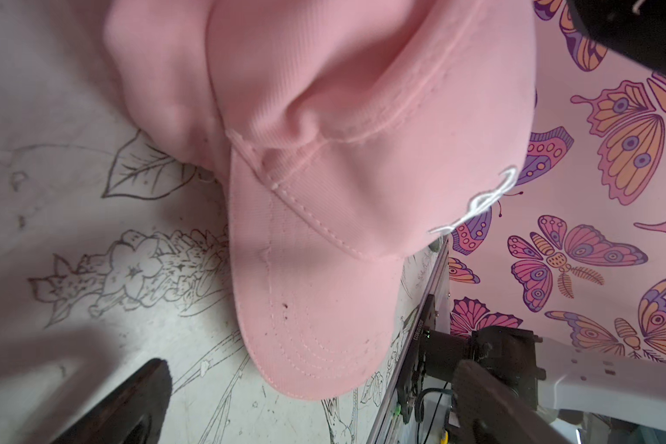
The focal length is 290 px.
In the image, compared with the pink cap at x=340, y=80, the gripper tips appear lower.
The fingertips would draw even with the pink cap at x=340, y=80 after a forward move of 1.6 centimeters.
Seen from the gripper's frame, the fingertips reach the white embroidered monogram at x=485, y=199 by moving 5.8 centimeters to the right, 4.7 centimeters up and 2.7 centimeters forward.
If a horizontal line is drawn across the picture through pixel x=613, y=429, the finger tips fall above it.
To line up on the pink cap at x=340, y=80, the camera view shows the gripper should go up.
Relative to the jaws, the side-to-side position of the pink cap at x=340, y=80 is 0.7 centimeters to the right.
